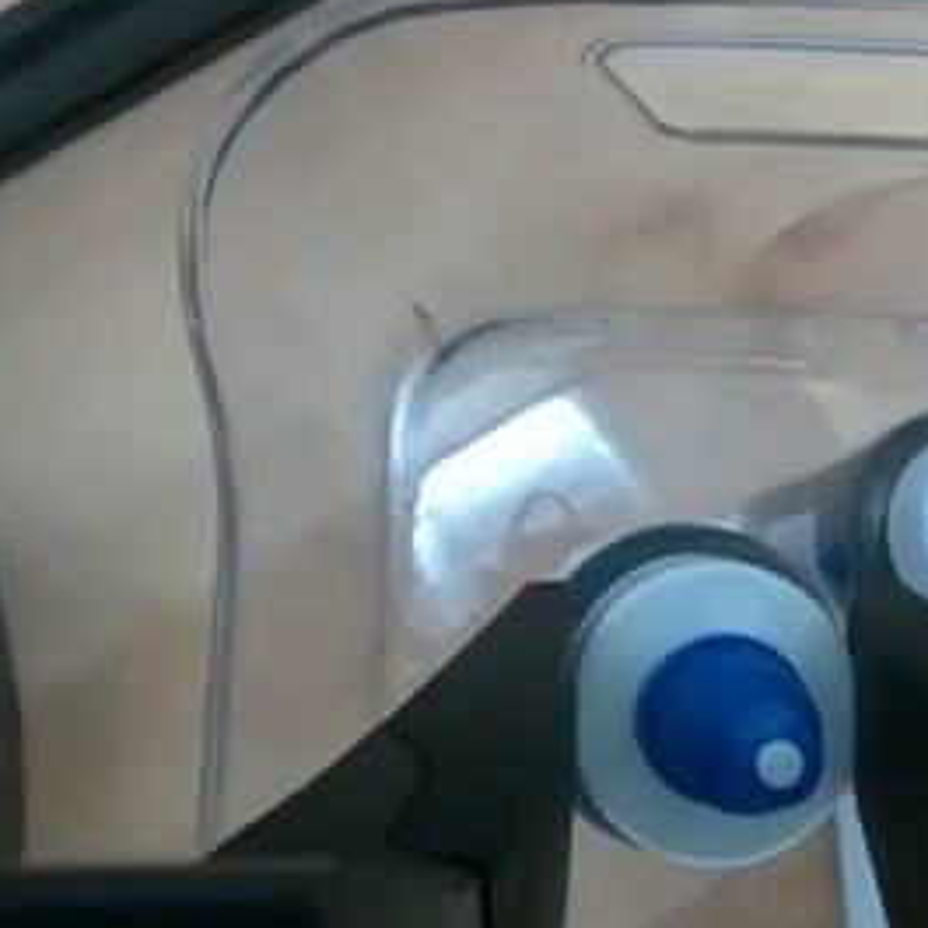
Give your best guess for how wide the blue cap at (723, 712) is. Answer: I'd estimate 1.5 cm.
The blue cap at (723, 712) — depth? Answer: It's about 8.8 cm away.
